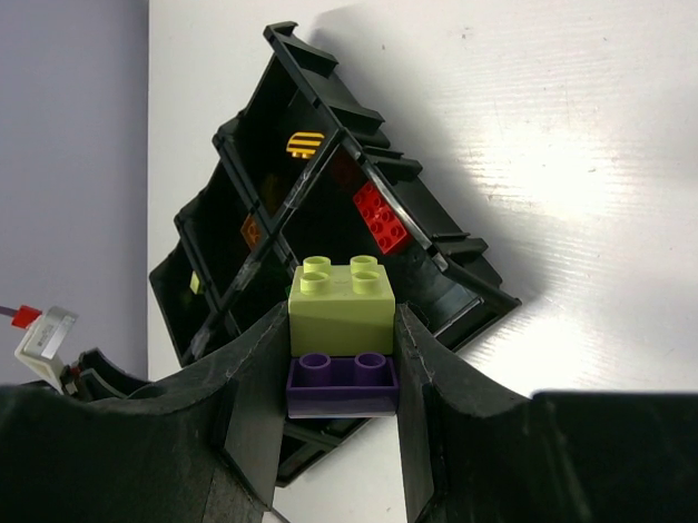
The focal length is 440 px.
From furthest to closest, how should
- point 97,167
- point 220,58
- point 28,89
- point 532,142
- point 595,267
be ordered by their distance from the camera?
point 97,167 → point 28,89 → point 220,58 → point 532,142 → point 595,267

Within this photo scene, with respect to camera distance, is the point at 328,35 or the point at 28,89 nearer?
the point at 328,35

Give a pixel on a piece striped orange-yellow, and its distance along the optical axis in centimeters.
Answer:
[304,142], 41.9 centimeters

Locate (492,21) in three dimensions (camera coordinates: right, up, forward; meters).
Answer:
(0.108, 0.181, 0.323)

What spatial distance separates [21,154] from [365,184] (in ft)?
1.864

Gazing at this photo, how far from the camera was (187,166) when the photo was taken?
650mm

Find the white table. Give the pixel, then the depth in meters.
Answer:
(551, 161), 0.303 meters

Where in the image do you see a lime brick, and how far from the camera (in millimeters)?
(341, 296), 134 millimeters

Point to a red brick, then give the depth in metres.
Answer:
(381, 217), 0.380 metres

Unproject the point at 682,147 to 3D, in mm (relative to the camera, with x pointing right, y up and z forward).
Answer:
(198, 68, 252)

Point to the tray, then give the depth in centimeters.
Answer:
(330, 118), 33.3 centimeters

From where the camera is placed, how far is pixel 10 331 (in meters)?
0.680

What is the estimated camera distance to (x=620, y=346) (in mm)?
283

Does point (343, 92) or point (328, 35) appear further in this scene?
point (328, 35)

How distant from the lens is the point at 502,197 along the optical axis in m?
0.329

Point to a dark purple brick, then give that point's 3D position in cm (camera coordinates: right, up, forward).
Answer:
[342, 382], at (-0.2, -3.6, 13.1)

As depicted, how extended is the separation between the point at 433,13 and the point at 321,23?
13.7 cm

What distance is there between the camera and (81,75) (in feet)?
2.247

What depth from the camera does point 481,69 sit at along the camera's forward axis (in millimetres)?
332

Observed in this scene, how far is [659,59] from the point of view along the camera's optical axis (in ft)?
0.840

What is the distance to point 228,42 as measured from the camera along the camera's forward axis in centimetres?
55.5

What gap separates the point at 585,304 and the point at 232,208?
41.9cm

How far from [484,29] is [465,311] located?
0.214 meters
